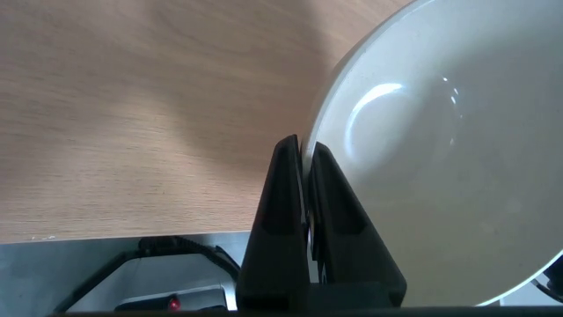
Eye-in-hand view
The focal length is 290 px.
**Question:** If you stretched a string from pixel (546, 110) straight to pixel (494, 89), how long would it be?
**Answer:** 2.7 centimeters.

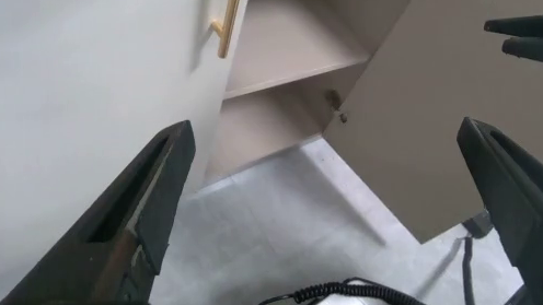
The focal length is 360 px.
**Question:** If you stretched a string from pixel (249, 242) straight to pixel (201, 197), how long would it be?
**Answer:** 16.3 centimeters.

